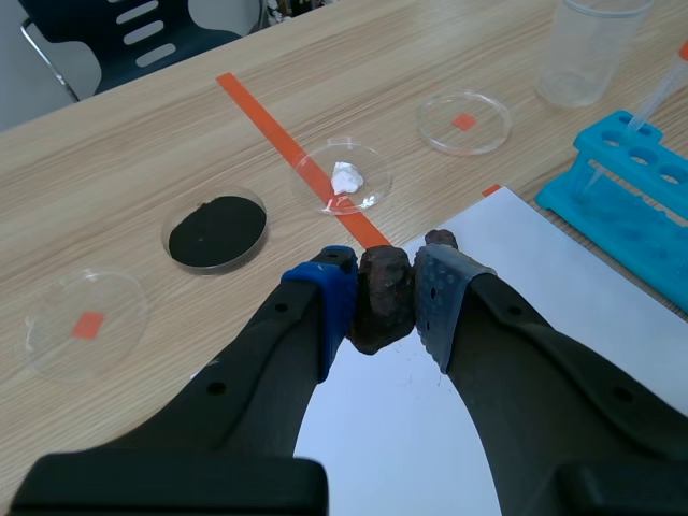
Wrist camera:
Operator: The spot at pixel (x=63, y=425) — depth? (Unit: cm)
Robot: About 26.9 cm.
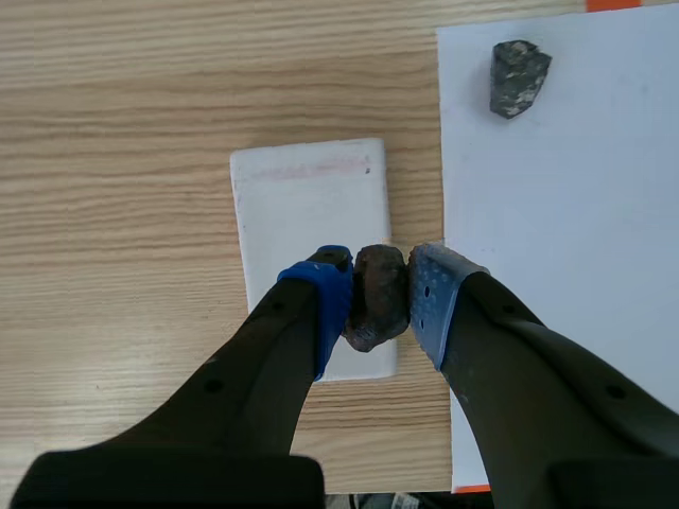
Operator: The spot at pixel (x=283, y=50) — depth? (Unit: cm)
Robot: About 16.8 cm.
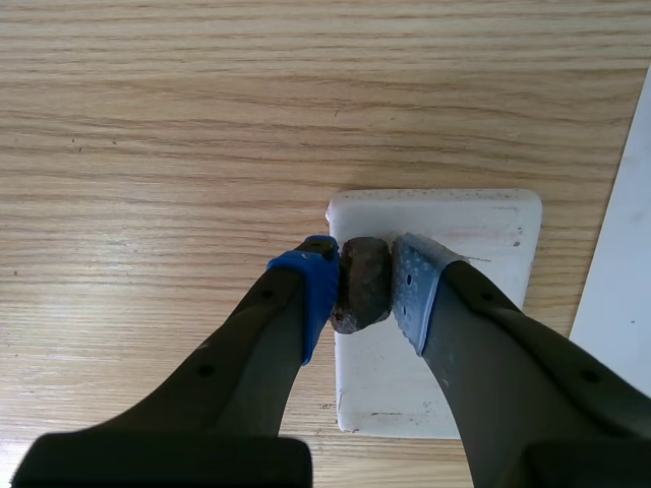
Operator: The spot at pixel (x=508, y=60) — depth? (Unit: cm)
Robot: About 10.5 cm.
